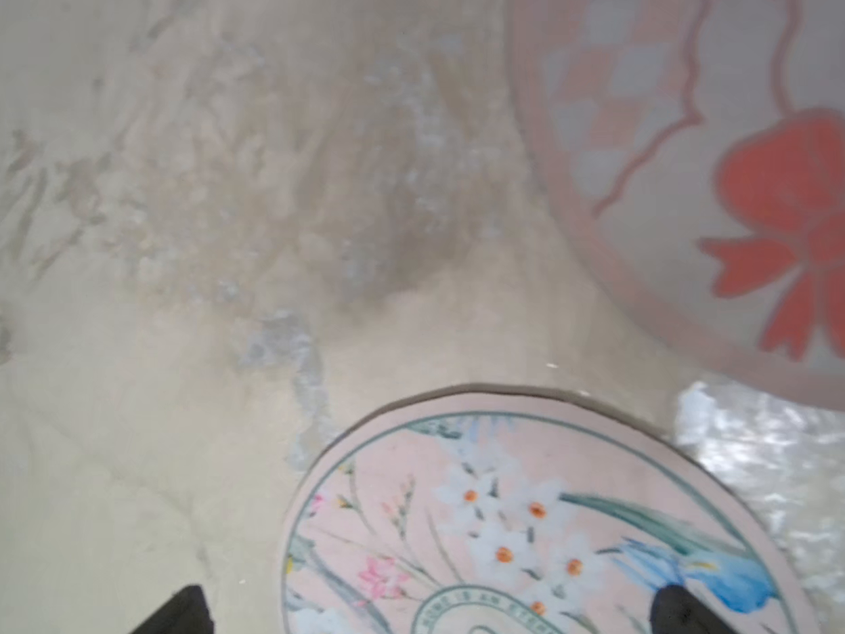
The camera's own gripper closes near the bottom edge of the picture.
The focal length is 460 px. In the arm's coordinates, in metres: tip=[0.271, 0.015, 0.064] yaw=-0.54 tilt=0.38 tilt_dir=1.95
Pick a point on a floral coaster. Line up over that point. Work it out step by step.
Floral coaster: pixel (527, 588)
Where the gripper would land: (485, 491)
Error right in the picture ≈ 0.015 m
Error up in the picture ≈ -0.031 m
Picture right, in the arm's axes = (cos(yaw), sin(yaw)) = (cos(-0.54), sin(-0.54)) = (0.858, -0.514)
Picture up, in the arm's axes = (-sin(yaw), cos(yaw)) = (0.514, 0.858)
Move = error right × picture right + error up × picture up = 0.015 × (0.858, -0.514) + (-0.031) × (0.514, 0.858) = (-0.003, -0.034) m
Target = tip + move = (0.271, 0.015) + (-0.003, -0.034) = (0.268, -0.019) m
Length of the move = √((-0.003)² + (-0.034)²) = 0.034 m
Already lined up (within 0.02 m)? 0.034 ≥ 0.02, so no
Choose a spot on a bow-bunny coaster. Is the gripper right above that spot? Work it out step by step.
Bow-bunny coaster: pixel (810, 166)
Where the gripper would land: (485, 491)
Error right in the picture ≈ 0.071 m
Error up in the picture ≈ 0.087 m
Picture right, in the arm's axes = (cos(yaw), sin(yaw)) = (cos(-0.54), sin(-0.54)) = (0.858, -0.514)
Picture up, in the arm's axes = (-sin(yaw), cos(yaw)) = (0.514, 0.858)
Move = error right × picture right + error up × picture up = 0.071 × (0.858, -0.514) + 0.087 × (0.514, 0.858) = (0.106, 0.038) m
Target = tip + move = (0.271, 0.015) + (0.106, 0.038) = (0.377, 0.053) m
Length of the move = √(0.106² + 0.038²) = 0.113 m
Lined up (within 0.02 m)? 0.113 ≥ 0.02, so no
